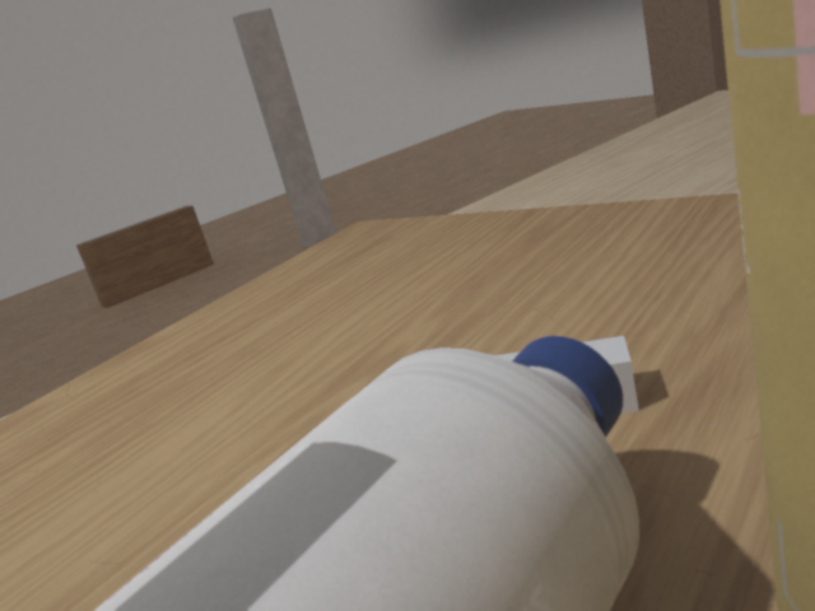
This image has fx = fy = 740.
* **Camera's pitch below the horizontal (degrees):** 20 degrees
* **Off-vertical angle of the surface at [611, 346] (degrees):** 90 degrees
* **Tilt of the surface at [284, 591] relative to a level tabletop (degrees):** 19 degrees
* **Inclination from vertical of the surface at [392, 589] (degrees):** 51 degrees
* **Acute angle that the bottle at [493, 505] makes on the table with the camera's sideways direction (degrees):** 55 degrees
